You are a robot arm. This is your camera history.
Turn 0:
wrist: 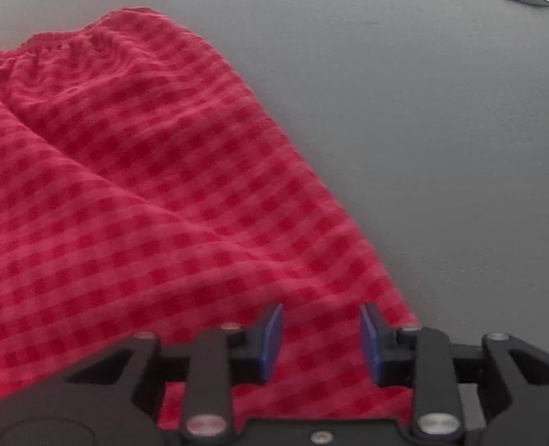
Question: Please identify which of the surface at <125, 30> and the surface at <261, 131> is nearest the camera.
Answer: surface at <261, 131>

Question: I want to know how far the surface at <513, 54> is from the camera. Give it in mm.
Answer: 356

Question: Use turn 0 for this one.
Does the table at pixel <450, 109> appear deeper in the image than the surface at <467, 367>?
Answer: yes

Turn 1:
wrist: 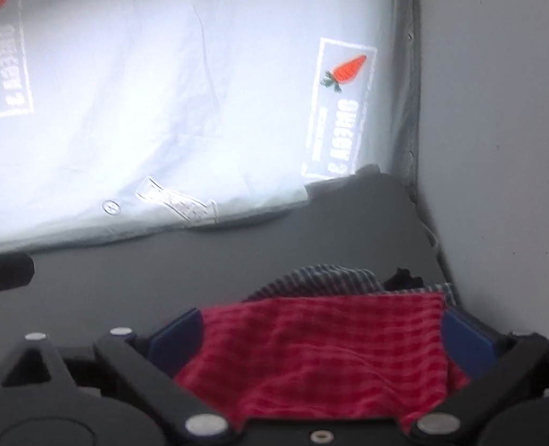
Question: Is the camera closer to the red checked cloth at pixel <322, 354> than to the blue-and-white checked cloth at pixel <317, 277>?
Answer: yes

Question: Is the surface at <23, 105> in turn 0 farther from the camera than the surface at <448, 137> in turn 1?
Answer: no

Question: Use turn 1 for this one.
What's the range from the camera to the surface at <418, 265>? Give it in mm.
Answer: 446

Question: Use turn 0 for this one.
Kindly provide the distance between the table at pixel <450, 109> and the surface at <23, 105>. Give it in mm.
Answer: 319

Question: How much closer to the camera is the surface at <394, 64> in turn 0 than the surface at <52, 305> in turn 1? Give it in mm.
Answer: 196

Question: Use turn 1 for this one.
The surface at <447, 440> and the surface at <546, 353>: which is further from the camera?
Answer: surface at <546, 353>

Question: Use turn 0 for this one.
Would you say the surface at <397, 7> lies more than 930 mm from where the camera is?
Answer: no

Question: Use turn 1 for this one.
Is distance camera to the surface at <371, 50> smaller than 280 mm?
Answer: no

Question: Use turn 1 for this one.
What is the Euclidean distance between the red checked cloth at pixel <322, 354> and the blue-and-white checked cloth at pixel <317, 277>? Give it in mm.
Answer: 108

